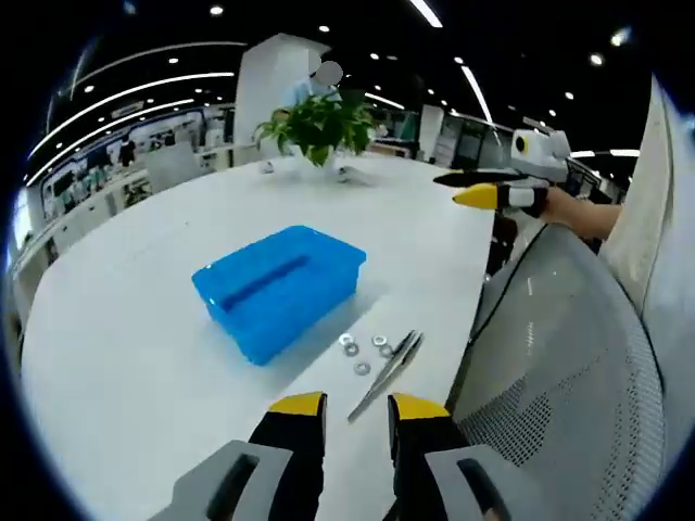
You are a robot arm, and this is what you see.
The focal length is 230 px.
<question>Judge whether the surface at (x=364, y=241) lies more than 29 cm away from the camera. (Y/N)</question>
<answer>Y.</answer>
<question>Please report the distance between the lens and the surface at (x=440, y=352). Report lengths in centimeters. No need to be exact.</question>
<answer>It's about 23 cm away.</answer>
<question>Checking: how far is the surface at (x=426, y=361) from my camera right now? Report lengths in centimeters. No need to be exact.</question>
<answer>Around 22 cm.</answer>
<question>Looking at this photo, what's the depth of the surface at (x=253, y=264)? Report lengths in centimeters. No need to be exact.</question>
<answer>I'd estimate 27 cm.</answer>
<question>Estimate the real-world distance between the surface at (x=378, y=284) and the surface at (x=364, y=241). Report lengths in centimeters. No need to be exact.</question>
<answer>~12 cm</answer>
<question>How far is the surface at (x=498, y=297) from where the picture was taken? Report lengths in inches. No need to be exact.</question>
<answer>Around 11 in.</answer>
